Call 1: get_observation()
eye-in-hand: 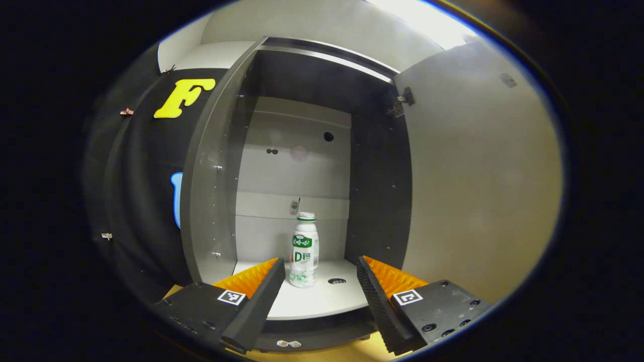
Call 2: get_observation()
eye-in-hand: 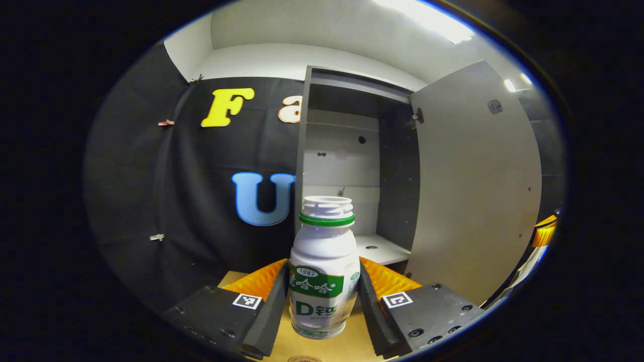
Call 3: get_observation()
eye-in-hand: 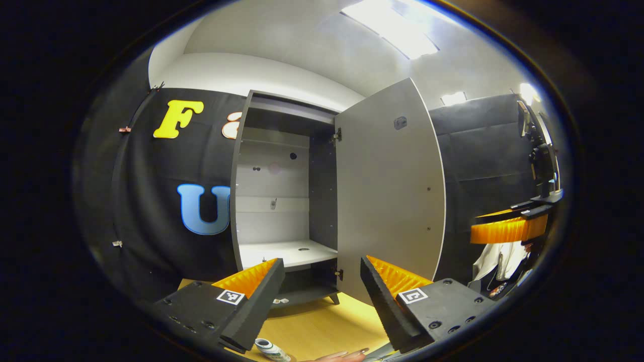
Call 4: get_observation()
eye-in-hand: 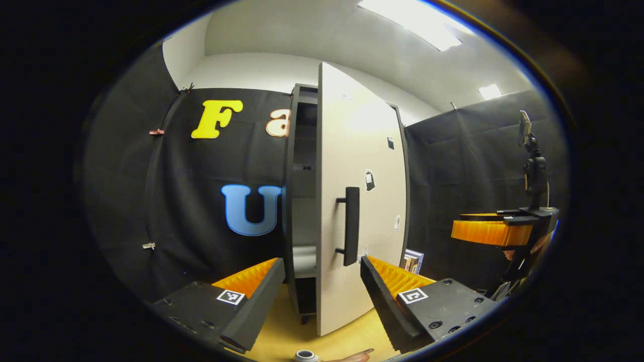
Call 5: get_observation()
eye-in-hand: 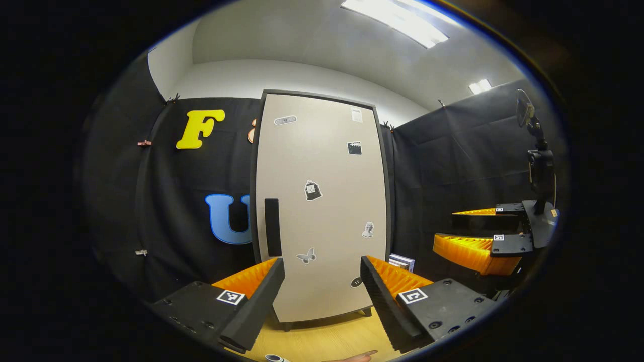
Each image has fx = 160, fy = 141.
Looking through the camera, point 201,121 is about 753 millimeters away.
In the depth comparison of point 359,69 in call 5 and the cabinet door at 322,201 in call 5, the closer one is the cabinet door at 322,201 in call 5.
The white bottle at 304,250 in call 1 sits 309 millimeters from the camera.
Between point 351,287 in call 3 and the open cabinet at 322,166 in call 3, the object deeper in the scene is the open cabinet at 322,166 in call 3.
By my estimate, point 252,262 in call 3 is 417 millimeters from the camera.
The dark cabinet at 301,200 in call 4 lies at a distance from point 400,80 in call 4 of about 1985 millimeters.
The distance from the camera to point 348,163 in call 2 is 684 millimeters.
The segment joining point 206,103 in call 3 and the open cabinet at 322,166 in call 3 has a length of 928 millimeters.
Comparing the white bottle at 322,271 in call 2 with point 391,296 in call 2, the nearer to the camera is point 391,296 in call 2.
